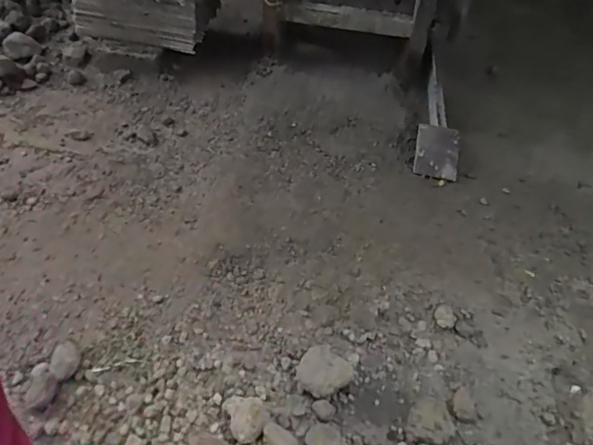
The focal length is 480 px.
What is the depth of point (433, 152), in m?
1.315
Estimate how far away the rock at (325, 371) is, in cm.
86.1
